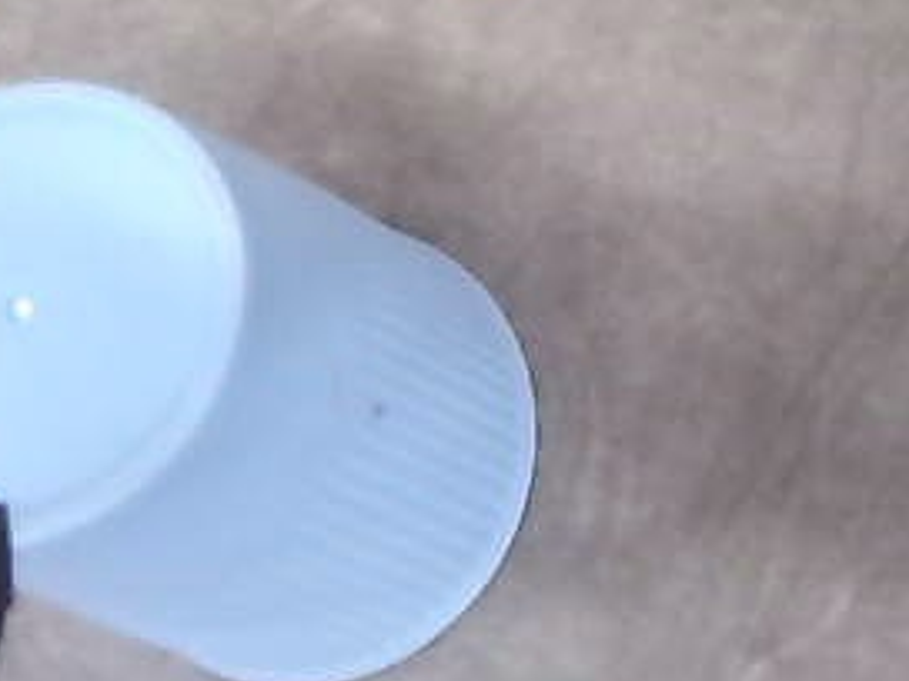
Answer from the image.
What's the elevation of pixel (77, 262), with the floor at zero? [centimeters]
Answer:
10.6 centimeters
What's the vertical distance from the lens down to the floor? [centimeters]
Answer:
26.7 centimeters
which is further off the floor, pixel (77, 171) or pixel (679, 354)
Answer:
pixel (77, 171)
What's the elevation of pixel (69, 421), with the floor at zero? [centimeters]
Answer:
10.6 centimeters
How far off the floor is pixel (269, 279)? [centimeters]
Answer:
10.1 centimeters
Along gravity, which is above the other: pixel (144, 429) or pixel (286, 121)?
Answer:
pixel (144, 429)
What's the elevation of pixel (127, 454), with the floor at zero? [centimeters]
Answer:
10.7 centimeters
